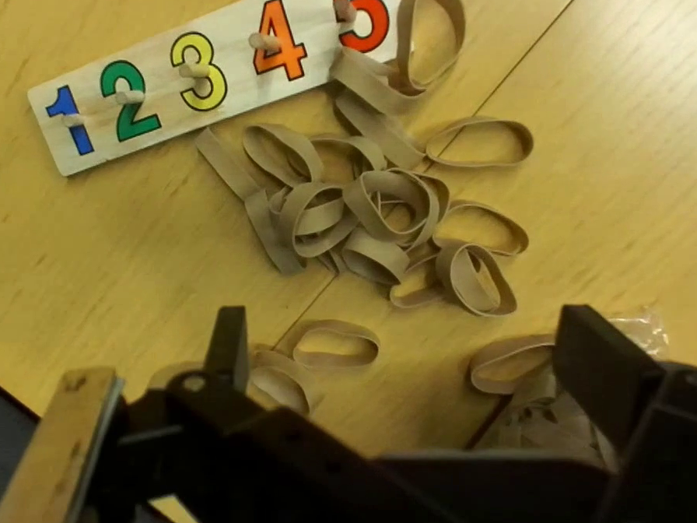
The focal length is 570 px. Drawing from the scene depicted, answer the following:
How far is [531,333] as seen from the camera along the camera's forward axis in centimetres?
33.4

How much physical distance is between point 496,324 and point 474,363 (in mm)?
26

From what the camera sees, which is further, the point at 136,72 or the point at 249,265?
the point at 249,265

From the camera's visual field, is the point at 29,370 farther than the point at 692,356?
Yes

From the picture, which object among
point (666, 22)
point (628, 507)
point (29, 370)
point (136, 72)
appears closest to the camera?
point (628, 507)

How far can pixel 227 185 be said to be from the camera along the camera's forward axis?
0.330 metres

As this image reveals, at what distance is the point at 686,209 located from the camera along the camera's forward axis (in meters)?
0.306

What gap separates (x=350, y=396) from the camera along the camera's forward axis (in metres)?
0.358

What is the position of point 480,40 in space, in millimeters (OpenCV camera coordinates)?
(66, -111, 295)

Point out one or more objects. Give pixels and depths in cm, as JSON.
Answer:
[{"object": "number board", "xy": [159, 96], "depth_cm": 30.9}]

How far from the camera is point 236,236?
33.7 cm

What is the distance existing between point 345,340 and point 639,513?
0.276m

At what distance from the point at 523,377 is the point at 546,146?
129 millimetres

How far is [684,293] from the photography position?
0.317 meters

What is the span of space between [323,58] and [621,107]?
15.1cm

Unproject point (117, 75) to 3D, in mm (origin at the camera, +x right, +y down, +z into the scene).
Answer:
(-128, -104, 309)

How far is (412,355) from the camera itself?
1.134 ft

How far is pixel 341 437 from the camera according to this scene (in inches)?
14.43
